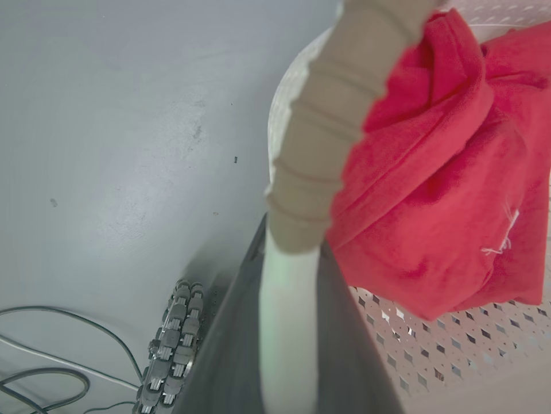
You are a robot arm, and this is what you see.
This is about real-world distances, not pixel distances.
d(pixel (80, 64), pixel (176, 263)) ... 32.8 cm
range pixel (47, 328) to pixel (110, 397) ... 18.2 cm
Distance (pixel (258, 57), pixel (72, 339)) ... 57.2 cm
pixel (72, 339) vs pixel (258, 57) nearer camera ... Pixel (258, 57)
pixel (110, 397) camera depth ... 55.7 cm
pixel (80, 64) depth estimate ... 39.9 cm
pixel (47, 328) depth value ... 50.3 cm
